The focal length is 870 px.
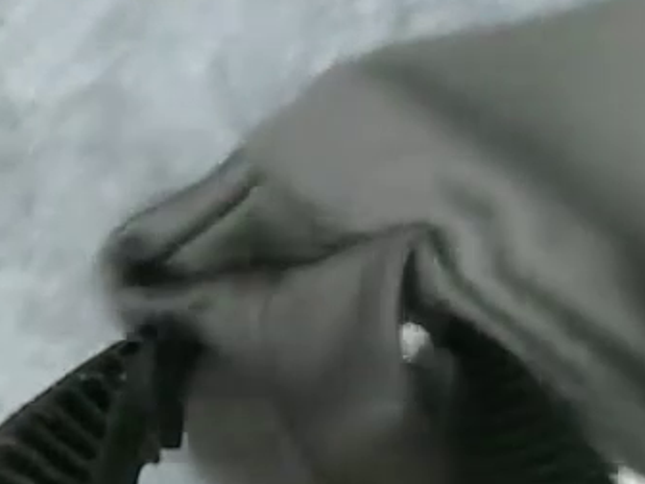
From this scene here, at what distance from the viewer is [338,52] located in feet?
0.397

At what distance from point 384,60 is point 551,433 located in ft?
0.173

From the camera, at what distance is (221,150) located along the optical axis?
12.7 cm

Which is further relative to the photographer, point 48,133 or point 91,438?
point 48,133

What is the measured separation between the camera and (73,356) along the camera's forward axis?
0.477ft

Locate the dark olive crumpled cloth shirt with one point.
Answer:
(596, 171)

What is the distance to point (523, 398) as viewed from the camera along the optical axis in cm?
11.3

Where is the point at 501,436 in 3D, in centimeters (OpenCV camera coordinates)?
(2.1, 2.3, 10.6)

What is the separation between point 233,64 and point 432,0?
0.092 ft

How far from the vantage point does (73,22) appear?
118 mm

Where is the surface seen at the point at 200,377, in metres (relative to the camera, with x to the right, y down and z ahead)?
(-0.019, 0.021, 0.135)

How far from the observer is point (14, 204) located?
0.432 ft

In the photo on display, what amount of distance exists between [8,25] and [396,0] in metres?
0.053

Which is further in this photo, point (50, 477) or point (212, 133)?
point (212, 133)

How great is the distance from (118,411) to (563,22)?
0.252 ft

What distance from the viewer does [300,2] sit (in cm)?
11.8

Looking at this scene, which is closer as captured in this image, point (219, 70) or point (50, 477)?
point (50, 477)

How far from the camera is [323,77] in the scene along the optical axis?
0.122 meters
